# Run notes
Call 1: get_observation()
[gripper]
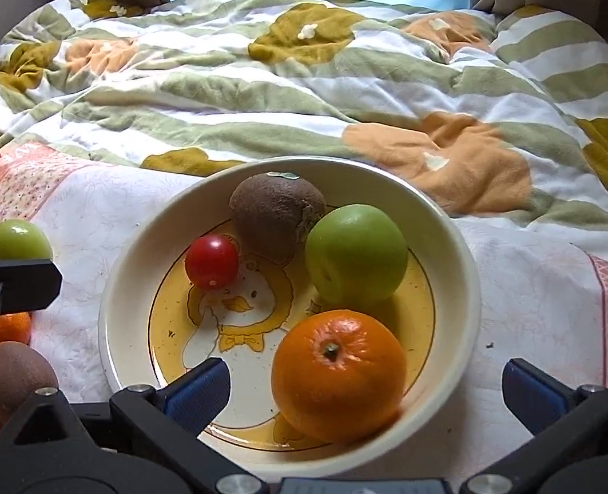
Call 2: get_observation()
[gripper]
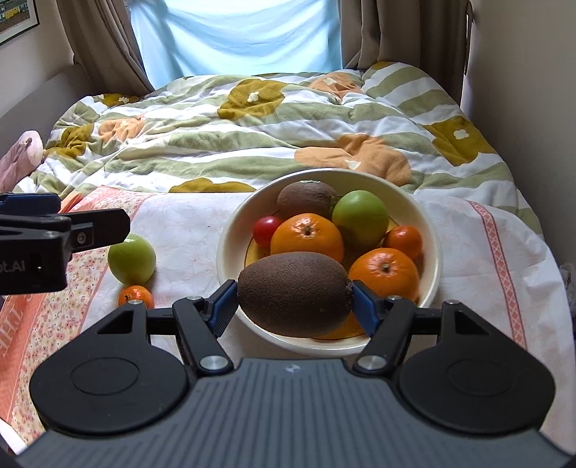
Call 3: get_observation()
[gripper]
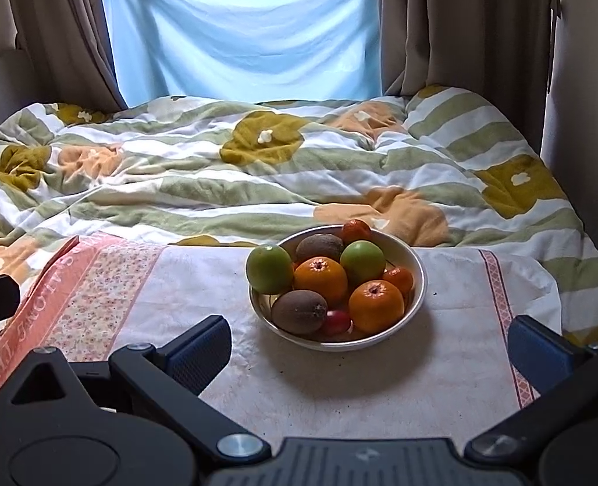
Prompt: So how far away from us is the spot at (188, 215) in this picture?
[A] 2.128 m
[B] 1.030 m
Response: [B]

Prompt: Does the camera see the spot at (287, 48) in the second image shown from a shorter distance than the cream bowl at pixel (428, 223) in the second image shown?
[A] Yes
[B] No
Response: [B]

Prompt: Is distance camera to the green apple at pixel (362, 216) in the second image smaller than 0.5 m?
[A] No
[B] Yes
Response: [B]

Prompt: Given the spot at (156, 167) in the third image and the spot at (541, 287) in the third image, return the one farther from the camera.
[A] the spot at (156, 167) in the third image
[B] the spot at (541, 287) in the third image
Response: [A]

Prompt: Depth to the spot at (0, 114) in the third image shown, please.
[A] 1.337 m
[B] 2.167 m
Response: [A]

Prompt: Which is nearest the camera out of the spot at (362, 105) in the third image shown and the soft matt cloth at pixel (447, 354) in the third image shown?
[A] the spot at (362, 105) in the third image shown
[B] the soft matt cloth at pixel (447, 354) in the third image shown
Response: [B]

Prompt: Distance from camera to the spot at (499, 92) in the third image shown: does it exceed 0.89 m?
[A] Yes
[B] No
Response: [A]

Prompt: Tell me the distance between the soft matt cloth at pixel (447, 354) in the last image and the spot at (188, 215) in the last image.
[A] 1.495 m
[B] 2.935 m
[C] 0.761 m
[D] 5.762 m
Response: [C]

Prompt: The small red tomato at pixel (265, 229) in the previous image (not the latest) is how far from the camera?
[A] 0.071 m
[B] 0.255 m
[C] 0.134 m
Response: [B]

